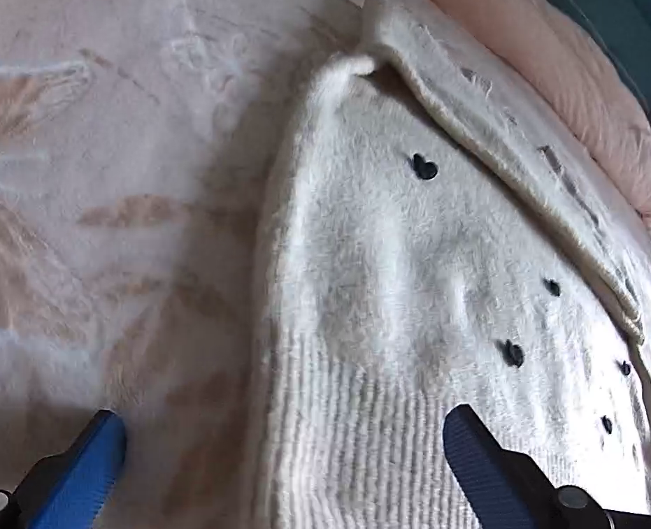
1. Camera-to-surface at (480,396) range? Reply in plain English.
Approximately 7.7in.
2. Camera-to-surface at (114,256) range? Reply in plain English.
Approximately 4.8in.
3. Camera-to-surface at (52,80) range? Reply in plain English.
Approximately 5.3in.
4. Camera-to-surface at (203,232) range? Reply in plain English.
Approximately 5.8in.
5. Camera-to-surface at (628,273) range? Reply in plain English.
Approximately 27.0in.
